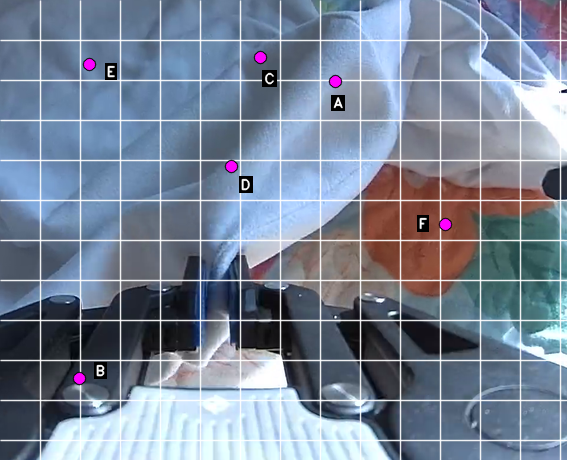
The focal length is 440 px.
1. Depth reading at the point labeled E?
about 0.290 metres
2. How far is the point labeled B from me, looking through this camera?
about 0.065 metres
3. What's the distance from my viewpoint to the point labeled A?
about 0.172 metres
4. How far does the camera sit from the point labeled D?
about 0.163 metres
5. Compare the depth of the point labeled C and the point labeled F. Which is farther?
the point labeled F
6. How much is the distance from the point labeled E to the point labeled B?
about 0.291 metres
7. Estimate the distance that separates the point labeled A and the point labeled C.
about 0.040 metres
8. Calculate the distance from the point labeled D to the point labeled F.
about 0.130 metres
